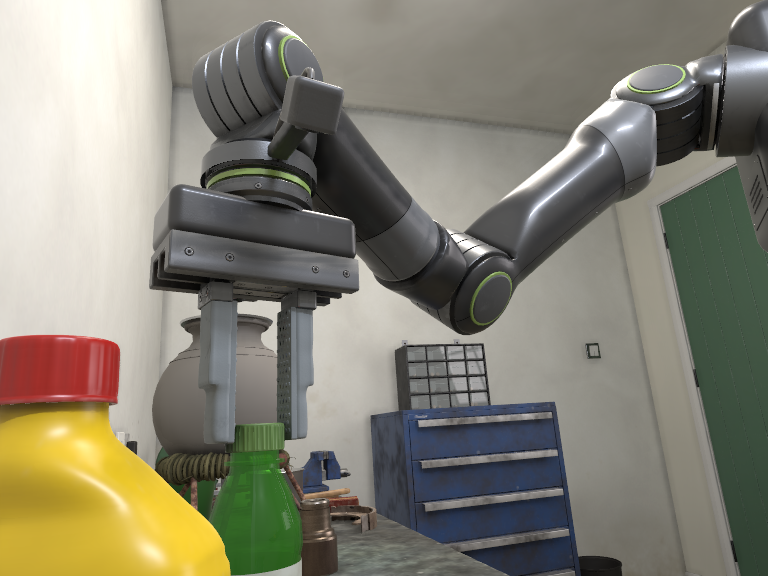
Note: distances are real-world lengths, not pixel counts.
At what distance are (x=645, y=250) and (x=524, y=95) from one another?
1114 mm

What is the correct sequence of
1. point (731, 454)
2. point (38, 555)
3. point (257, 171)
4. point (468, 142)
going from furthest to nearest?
1. point (468, 142)
2. point (731, 454)
3. point (257, 171)
4. point (38, 555)

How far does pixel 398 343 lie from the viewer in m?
2.550

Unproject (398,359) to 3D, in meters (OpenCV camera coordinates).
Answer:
(0.068, 0.338, 2.461)

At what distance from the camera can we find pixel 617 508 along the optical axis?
2656mm

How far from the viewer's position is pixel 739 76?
570 mm

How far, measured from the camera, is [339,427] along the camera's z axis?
2360mm

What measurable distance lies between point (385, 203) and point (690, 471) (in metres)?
2.929

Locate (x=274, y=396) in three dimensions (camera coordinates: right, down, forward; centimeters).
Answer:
(-16.6, 16.5, 79.1)

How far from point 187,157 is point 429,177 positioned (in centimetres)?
124.6

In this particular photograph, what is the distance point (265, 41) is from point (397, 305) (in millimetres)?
2315

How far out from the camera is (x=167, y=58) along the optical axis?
2.331 metres

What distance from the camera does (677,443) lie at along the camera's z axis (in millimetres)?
2741

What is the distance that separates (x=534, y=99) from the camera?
2.870m

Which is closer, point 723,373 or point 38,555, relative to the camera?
point 38,555

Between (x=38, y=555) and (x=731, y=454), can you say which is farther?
(x=731, y=454)

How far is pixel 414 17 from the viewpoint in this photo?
2237 mm

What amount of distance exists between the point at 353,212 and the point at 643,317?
3.000 m

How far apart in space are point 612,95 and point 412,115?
2409 millimetres

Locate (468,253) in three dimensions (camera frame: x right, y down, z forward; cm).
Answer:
(8.2, -3.3, 50.6)

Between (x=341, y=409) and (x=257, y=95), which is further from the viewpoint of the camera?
(x=341, y=409)

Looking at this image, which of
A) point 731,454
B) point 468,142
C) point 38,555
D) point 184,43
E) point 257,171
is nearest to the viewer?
point 38,555

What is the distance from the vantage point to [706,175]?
2587 mm
